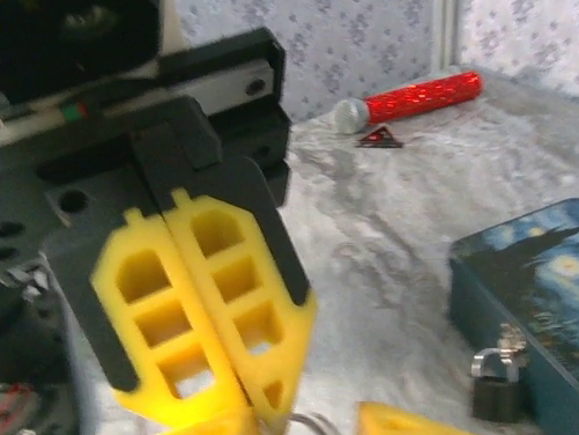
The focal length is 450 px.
Q1. Would pulling the padlock to the right bring it closer to the centre of the photo?
A1. No.

Q2. Would the centre of the photo get closer to the padlock if the padlock were nudged slightly leftward?
A2. Yes.

Q3. Suppose the blue painted tin at pixel (566, 273) gets bumped leftward in the photo. Does that move it toward the centre?
A3. Yes.

